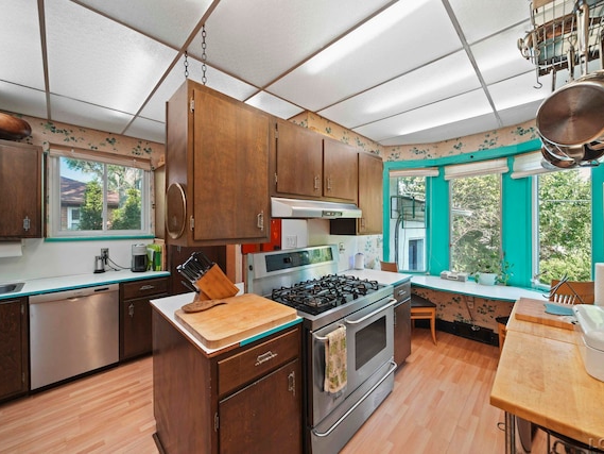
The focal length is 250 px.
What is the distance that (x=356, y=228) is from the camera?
8.60 feet

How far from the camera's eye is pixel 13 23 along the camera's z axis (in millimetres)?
1303

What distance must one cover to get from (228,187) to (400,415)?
2.12m

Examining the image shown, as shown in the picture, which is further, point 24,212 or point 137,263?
point 137,263

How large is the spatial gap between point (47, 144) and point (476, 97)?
4.28 metres

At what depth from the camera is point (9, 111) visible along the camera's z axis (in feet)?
7.51

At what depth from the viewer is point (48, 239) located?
8.32ft

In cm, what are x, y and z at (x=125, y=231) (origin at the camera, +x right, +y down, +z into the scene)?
(-228, 5, 311)

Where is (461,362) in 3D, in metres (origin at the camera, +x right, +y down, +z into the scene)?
(1.69, 1.43, 2.66)

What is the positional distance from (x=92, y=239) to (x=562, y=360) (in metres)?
3.95

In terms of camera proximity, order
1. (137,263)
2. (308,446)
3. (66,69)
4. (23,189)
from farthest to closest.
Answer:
(137,263) → (23,189) → (66,69) → (308,446)

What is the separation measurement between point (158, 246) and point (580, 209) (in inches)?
182

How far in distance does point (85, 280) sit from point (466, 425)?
3575 millimetres

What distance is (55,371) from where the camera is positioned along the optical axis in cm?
214

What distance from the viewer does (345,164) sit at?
2425 millimetres

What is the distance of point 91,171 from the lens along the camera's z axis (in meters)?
2.88

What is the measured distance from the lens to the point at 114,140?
294 cm

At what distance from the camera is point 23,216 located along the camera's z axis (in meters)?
2.20

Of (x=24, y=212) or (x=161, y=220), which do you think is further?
(x=161, y=220)

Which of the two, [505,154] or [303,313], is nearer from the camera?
[303,313]

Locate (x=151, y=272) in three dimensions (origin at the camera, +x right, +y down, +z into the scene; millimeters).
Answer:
(-1745, 525, 2792)

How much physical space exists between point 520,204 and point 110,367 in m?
4.85

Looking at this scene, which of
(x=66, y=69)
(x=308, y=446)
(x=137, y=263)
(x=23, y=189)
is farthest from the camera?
(x=137, y=263)
